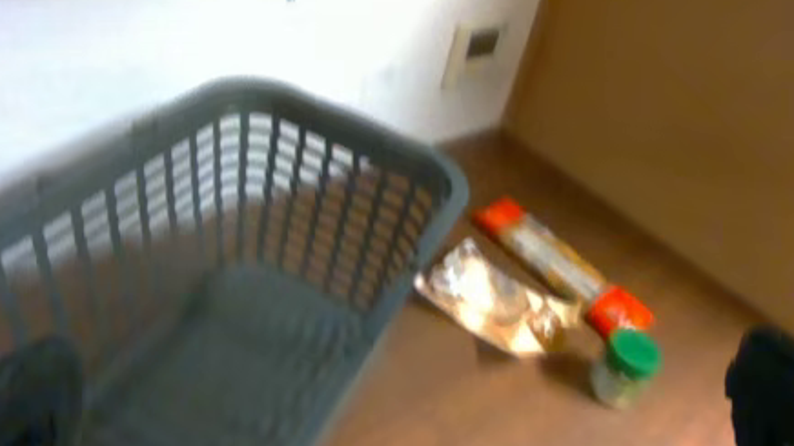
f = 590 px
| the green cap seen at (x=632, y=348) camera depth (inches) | 29 |
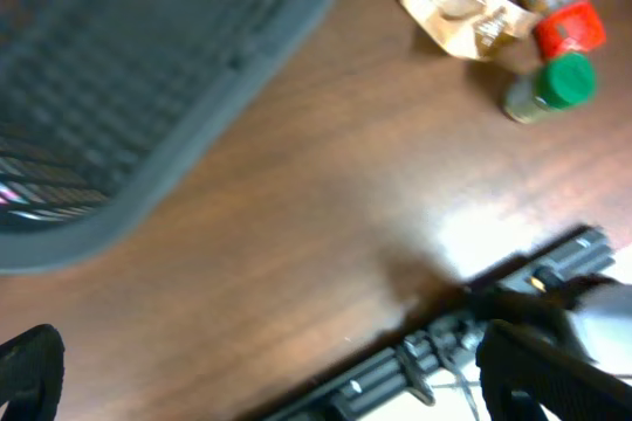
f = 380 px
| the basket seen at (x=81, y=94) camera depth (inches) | 17 |
